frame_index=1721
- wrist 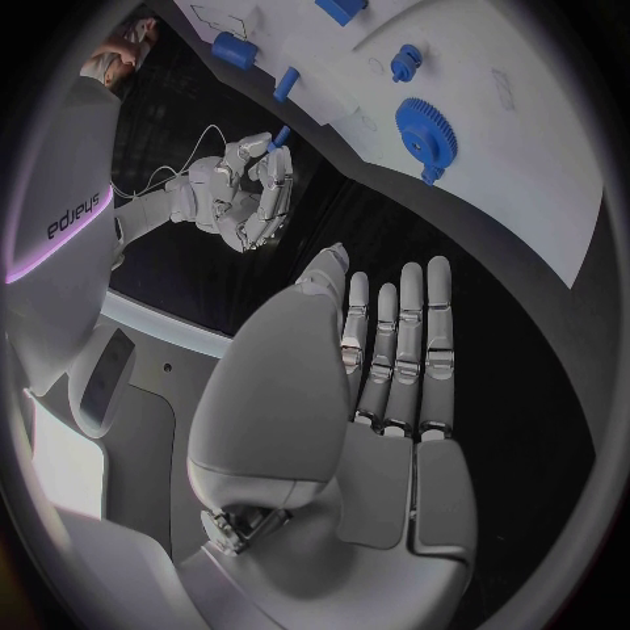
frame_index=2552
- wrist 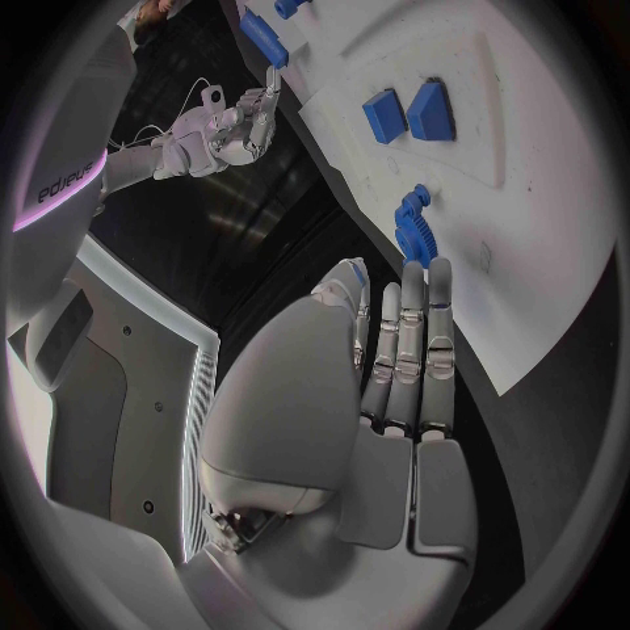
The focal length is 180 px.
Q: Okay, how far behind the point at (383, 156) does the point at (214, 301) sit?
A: The point at (214, 301) is farther by 1.212 metres.
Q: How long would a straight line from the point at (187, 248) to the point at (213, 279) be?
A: They're about 0.279 metres apart.
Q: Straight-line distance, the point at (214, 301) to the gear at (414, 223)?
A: They're about 1.526 metres apart.
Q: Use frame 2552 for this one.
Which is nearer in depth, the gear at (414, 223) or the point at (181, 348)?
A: The gear at (414, 223) is the nearer one.
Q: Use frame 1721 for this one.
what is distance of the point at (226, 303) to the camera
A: I'd say 1.286 metres.
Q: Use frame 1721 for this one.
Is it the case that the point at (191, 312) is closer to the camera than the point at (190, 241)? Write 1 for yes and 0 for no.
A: 0
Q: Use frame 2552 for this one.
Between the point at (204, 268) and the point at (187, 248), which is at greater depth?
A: The point at (204, 268) is more distant.
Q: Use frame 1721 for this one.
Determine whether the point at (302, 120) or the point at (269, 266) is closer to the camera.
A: The point at (302, 120), it seems.
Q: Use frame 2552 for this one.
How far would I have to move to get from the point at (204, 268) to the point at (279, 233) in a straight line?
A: approx 0.583 metres
